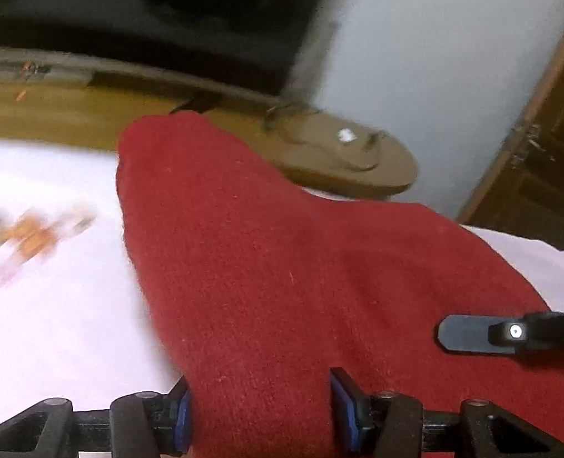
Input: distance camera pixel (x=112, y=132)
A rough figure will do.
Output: I'd say 0.67 m.
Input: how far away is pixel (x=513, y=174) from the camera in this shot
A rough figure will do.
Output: Somewhere near 1.40 m.
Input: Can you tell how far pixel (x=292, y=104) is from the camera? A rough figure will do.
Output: It's 1.10 m away.
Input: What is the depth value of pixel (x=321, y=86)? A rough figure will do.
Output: Roughly 1.19 m.
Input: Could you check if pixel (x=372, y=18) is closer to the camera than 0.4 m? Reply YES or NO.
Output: NO
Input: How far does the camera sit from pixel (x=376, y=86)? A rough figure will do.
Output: Roughly 1.24 m from the viewpoint.
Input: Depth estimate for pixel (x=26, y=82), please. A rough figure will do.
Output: 0.69 m or so.
